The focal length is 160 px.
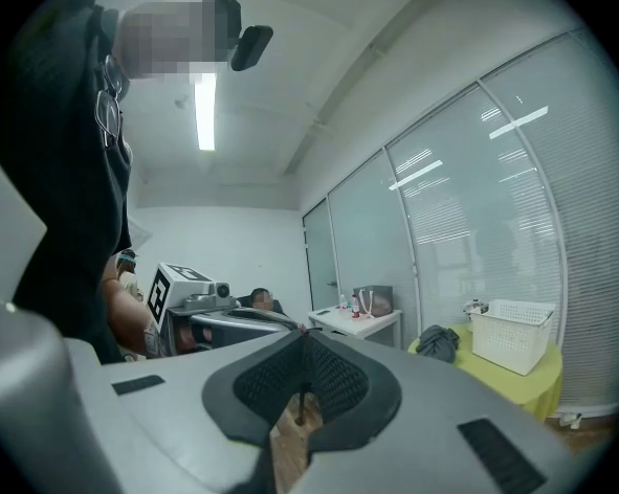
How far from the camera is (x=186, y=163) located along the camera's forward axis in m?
2.47

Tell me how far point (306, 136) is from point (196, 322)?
10.736 ft

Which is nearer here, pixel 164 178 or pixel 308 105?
pixel 308 105

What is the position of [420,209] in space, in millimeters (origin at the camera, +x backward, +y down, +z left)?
(-1179, -320, -943)

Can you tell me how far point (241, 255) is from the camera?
2.70 metres

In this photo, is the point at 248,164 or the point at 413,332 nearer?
the point at 413,332

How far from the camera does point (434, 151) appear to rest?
1002mm

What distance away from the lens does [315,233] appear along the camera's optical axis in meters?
2.80

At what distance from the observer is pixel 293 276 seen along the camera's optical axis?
298.3cm

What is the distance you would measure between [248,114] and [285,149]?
0.90 metres

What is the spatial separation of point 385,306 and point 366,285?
0.47 metres

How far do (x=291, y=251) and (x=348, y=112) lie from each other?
99.17 inches

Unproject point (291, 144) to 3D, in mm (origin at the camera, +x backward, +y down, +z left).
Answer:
(-2512, -1805, 304)

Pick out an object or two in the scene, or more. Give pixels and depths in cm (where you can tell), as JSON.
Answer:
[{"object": "white desk", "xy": [367, 321], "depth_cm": 117.9}, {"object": "ceiling strip light", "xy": [206, 111]}]

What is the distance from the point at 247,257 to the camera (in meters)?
2.74

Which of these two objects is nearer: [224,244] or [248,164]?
[224,244]

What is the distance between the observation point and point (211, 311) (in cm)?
15.7

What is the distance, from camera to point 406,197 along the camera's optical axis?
1283mm
